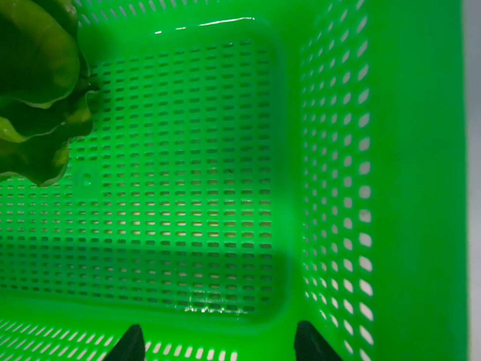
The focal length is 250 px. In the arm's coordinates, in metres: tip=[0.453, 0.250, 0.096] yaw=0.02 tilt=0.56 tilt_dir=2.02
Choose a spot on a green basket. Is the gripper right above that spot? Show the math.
Green basket: at (256, 201)
Where the gripper would land: (244, 274)
Offset right in the image ~ 0.008 m
Offset up in the image ~ 0.047 m
Image right, in the arm's axes = (cos(yaw), sin(yaw)) = (cos(0.02), sin(0.02)) = (1.000, 0.020)
Image up, in the arm's axes = (-sin(yaw), cos(yaw)) = (-0.020, 1.000)
Move = offset right * image right + offset up * image up = 0.008 * (1.000, 0.020) + 0.047 * (-0.020, 1.000) = (0.007, 0.047) m
Target = tip + move = (0.453, 0.250) + (0.007, 0.047) = (0.460, 0.297) m
Distance to move = sqrt(0.007**2 + 0.047**2) = 0.048 m
Lined up (within 0.02 m)? 0.048 >= 0.02, so no
